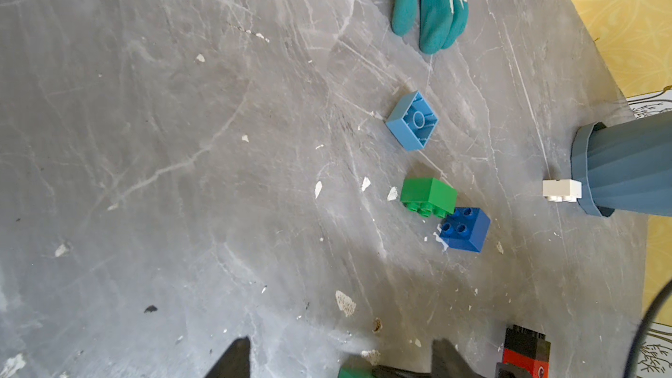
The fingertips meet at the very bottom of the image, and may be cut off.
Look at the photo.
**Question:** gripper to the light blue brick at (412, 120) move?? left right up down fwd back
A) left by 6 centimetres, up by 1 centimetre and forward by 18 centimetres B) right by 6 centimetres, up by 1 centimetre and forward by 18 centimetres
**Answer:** B) right by 6 centimetres, up by 1 centimetre and forward by 18 centimetres

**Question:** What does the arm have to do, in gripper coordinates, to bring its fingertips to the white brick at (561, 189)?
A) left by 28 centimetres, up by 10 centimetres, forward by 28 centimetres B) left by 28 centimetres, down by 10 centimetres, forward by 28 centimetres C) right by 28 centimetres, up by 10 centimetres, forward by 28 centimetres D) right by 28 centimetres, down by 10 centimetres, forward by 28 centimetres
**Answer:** D) right by 28 centimetres, down by 10 centimetres, forward by 28 centimetres

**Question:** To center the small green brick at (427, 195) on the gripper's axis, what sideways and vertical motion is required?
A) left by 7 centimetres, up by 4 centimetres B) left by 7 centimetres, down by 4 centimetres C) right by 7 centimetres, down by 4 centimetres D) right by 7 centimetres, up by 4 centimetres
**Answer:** C) right by 7 centimetres, down by 4 centimetres

